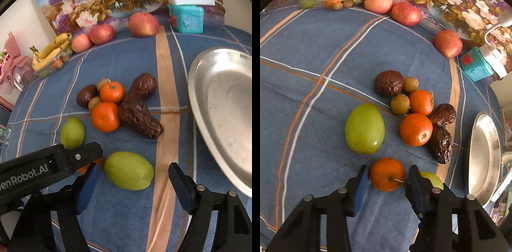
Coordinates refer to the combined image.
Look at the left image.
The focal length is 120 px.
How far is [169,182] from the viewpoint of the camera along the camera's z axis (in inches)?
4.34

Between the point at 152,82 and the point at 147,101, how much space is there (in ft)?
0.10

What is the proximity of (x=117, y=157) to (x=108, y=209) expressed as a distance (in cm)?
7.3

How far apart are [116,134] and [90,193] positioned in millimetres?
87

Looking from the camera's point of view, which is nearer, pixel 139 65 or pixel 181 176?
pixel 181 176

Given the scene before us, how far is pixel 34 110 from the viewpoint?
0.29 meters

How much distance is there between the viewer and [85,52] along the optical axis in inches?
11.67

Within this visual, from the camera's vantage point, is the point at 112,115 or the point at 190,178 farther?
the point at 112,115

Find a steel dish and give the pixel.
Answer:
(207, 124)

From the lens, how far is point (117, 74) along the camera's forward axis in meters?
0.20

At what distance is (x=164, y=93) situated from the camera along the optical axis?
0.15 meters

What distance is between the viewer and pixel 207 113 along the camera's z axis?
11.8cm

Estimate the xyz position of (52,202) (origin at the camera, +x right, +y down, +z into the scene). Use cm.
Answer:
(-5.1, 5.0, 5.6)

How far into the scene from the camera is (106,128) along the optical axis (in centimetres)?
14.2

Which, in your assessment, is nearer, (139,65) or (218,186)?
(218,186)

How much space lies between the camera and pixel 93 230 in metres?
0.11

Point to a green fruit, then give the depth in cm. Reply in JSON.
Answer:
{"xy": [128, 170], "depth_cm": 10.4}

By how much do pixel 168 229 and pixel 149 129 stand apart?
0.382ft

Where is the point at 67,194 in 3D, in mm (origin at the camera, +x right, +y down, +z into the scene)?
(-42, 46, 66)

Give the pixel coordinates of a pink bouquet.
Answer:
(11, 64)

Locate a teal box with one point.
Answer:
(185, 17)
